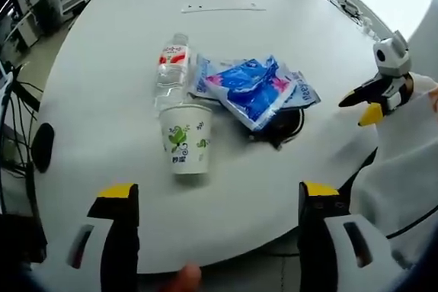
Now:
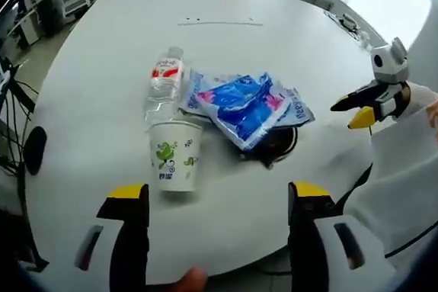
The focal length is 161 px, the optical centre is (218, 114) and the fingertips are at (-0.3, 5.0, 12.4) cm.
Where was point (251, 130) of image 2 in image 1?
[260, 111]
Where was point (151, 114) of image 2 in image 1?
[161, 100]
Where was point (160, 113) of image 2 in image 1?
[169, 98]
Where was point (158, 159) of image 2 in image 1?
[171, 143]
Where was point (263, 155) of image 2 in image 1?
[271, 137]
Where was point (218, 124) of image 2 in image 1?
[228, 106]
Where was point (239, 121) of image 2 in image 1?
[248, 102]
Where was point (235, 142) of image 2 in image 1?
[245, 123]
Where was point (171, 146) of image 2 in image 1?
[183, 130]
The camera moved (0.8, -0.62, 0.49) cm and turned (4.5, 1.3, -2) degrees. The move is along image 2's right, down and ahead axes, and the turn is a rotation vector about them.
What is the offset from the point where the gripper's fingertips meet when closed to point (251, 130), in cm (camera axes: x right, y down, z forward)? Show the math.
Match in image 1: (260, 111)
Lens distortion: small
Without the rotation = (260, 111) rotated by (-4.5, -1.3, 2) degrees = (256, 125)
Disparity in x = 256 - 251 = 5 px, too small to triangulate
Estimated depth ≈ 20.8 cm
Right of the camera = (x - centre x) × depth / focal length = (251 - 218) × 20.8 / 161 = 4.3 cm
Down from the camera = (y - centre y) × depth / focal length = (130 - 114) × 20.8 / 161 = 2.1 cm
Offset = (right, down, depth) - fingertips = (4.3, 2.1, 20.8) - (-0.3, 5.0, 12.4) = (4.6, -2.9, 8.4) cm
Would the fingertips close on that exact spot? no
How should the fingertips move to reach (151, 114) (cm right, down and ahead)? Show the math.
Match in image 1: (161, 100)
Lens distortion: small
Without the rotation = (161, 100) rotated by (-4.5, -1.3, 2) degrees = (157, 111)
Disparity in x = 157 - 151 = 6 px, too small to triangulate
Estimated depth ≈ 21.7 cm
Right of the camera ≈ -9.6 cm
Down from the camera ≈ 0.1 cm
Offset = (right, down, depth) - fingertips = (-9.6, 0.1, 21.7) - (-0.3, 5.0, 12.4) = (-9.3, -4.9, 9.3) cm
Would the fingertips close on that exact spot? no
